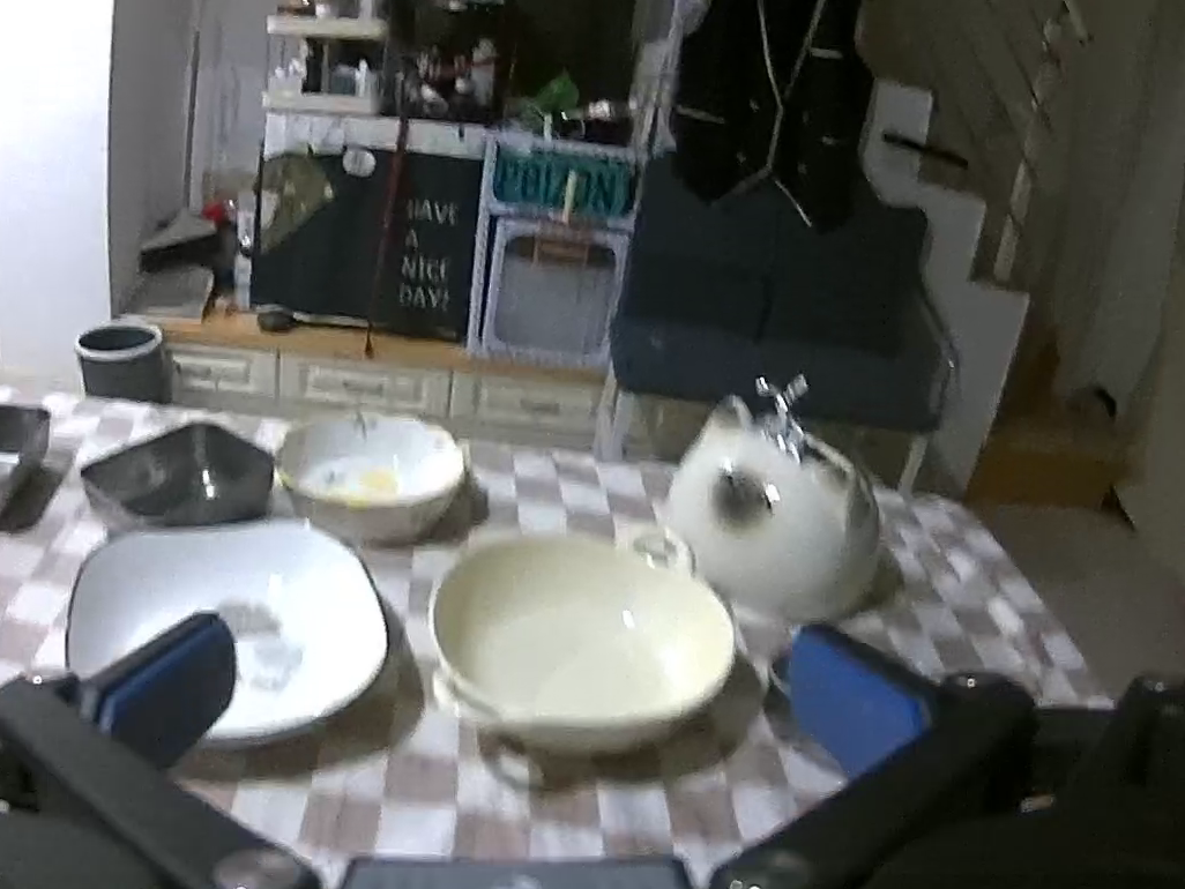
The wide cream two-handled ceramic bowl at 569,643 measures 0.172 m across.
